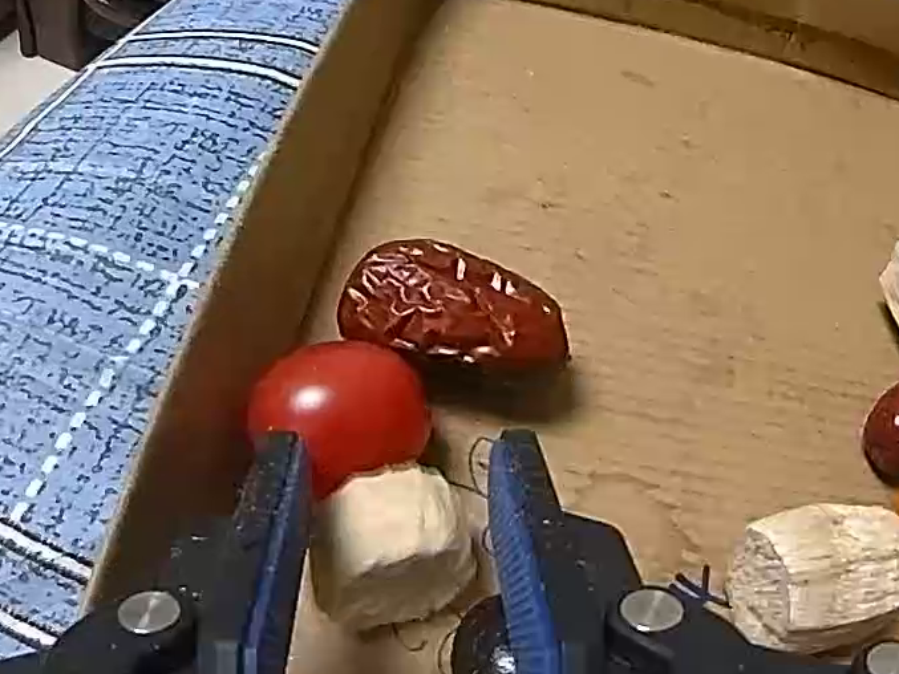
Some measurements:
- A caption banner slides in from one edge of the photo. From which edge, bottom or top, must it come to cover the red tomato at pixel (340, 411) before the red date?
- bottom
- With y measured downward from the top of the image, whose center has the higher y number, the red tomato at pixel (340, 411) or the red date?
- the red tomato
